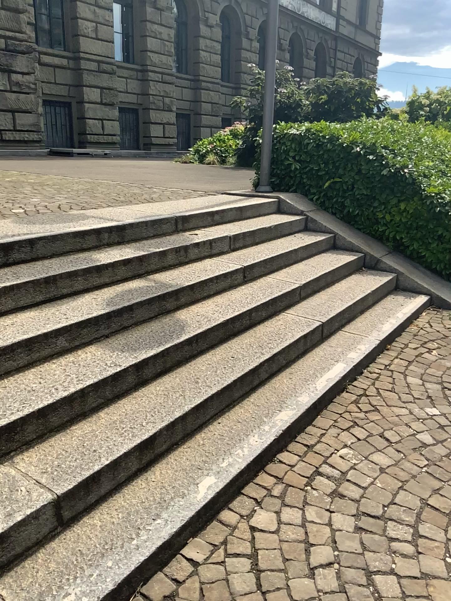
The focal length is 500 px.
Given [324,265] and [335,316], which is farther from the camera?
[324,265]

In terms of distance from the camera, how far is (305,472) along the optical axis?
2.23m

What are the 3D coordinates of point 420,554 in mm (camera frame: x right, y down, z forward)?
(718, 954, 1831)

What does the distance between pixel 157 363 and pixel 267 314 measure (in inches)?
41.7

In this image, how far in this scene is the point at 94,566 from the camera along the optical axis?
1.62 metres

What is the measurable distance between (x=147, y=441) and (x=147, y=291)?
1.13m

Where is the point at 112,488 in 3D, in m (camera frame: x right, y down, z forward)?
(-0.42, 0.73, 1.89)

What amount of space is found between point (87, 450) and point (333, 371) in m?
1.61

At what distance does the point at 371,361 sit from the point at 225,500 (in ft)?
5.58

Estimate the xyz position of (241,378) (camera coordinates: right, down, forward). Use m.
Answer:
(0.09, 0.43, 2.58)

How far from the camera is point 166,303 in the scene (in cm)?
306

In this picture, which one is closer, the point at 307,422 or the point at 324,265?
the point at 307,422

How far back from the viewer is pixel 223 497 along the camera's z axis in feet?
6.42

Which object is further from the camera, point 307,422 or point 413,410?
point 413,410

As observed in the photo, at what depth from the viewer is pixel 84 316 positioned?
252 cm

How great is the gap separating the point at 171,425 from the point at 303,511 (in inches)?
25.1

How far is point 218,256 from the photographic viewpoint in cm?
374

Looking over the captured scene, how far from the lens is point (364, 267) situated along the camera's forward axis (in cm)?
451

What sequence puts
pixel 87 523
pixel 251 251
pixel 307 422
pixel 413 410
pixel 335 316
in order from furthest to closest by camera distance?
pixel 251 251 > pixel 335 316 > pixel 413 410 > pixel 307 422 > pixel 87 523

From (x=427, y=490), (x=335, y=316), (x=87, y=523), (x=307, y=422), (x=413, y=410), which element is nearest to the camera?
(x=87, y=523)

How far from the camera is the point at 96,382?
219cm

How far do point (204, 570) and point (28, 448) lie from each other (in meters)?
0.80

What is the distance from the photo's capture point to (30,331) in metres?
2.31
